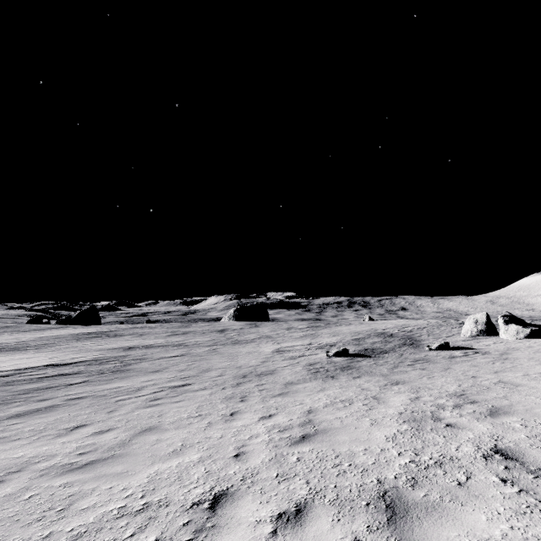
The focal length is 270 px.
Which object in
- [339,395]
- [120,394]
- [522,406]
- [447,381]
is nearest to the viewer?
[522,406]

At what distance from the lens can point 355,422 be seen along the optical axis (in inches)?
236

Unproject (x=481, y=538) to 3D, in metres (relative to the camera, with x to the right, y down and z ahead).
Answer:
(1.94, 2.47, 2.49)

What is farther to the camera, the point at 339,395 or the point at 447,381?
the point at 447,381

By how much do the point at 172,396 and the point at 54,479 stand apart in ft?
18.5

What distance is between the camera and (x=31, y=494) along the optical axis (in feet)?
13.7

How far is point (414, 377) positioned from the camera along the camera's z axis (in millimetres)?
10648

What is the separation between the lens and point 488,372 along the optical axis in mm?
10258

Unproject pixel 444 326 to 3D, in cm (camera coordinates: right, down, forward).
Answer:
(2191, 709, 3412)

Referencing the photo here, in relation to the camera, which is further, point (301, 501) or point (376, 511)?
point (301, 501)

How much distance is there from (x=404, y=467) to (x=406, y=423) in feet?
6.51

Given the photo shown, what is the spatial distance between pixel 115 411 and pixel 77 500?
5.15 m

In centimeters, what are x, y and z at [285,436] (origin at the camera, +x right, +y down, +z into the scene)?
(31, 343, 559)

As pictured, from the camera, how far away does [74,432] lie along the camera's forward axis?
6.86 m

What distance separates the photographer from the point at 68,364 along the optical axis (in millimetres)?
18859

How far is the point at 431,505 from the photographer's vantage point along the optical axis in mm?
3035

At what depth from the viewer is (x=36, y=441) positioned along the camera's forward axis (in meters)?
6.39

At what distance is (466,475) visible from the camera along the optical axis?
11.5ft

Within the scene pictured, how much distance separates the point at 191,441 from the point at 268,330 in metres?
39.4

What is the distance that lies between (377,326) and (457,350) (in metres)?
22.8

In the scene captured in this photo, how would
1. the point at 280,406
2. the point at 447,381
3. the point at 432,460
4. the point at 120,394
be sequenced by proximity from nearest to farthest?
the point at 432,460 < the point at 280,406 < the point at 447,381 < the point at 120,394

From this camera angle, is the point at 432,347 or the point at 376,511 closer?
the point at 376,511

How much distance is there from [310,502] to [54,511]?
3501 mm
